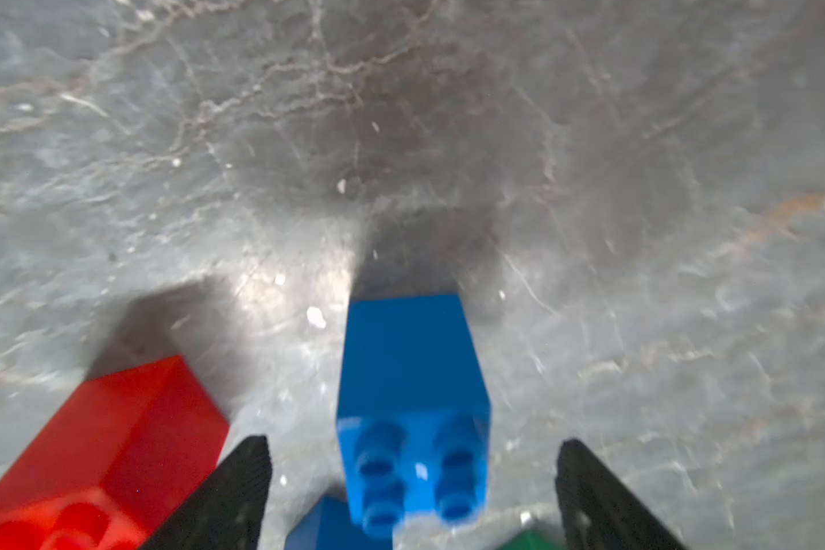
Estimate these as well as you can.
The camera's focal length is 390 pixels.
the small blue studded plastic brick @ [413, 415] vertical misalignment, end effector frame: 2.2 cm up
